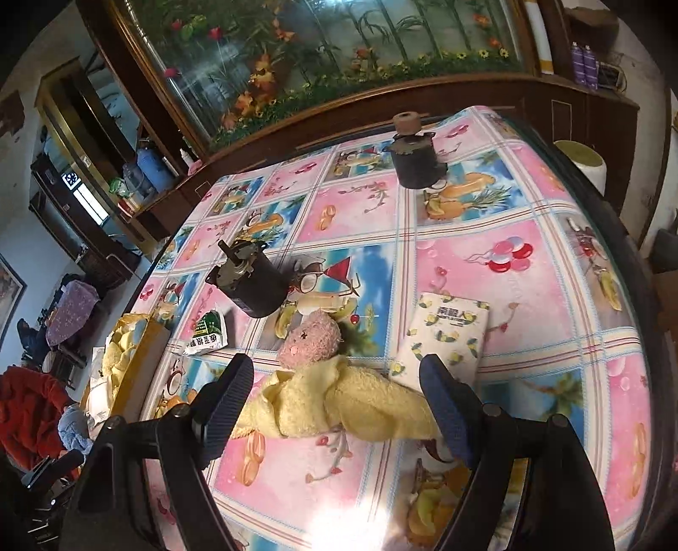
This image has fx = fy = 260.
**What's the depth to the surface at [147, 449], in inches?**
2.2 in

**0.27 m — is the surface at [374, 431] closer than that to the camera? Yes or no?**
yes

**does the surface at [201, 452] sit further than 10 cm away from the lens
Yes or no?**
no

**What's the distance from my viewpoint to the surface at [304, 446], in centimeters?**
17.0 cm

